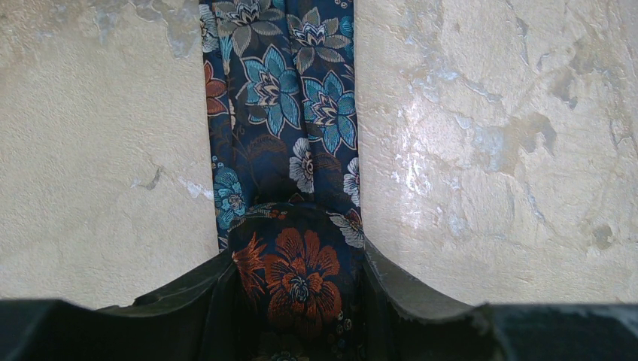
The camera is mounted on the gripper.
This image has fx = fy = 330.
**Question:** So how far away from us is pixel x=526, y=259 in this picture? Round it. Reply in plain English.
**Answer:** From the look of it, pixel x=526, y=259 is 17 centimeters from the camera.

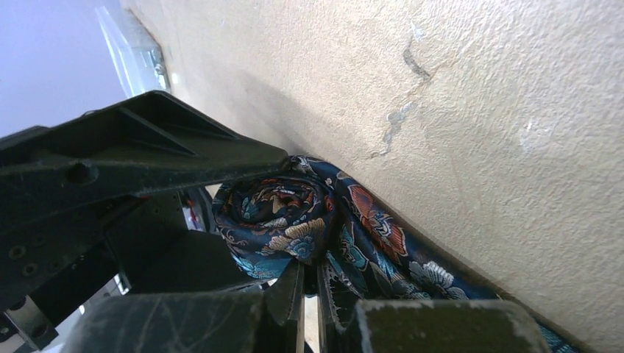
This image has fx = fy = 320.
**Question:** So how far away from us is pixel x=119, y=25 in this picture? Round it. Reply in plain English.
**Answer:** From the look of it, pixel x=119, y=25 is 43 centimeters from the camera.

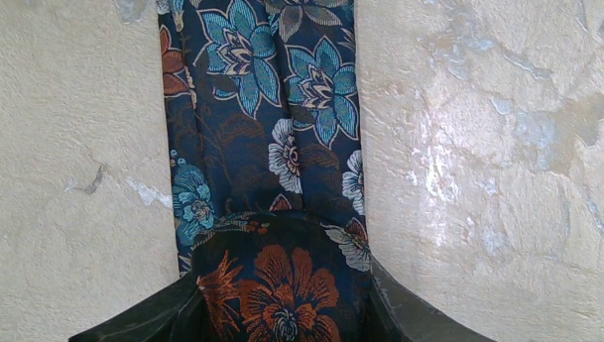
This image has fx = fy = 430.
**Question:** So how far away from us is pixel x=204, y=47 in this picture? Round it. Reply in plain English.
**Answer:** From the look of it, pixel x=204, y=47 is 15 centimeters from the camera.

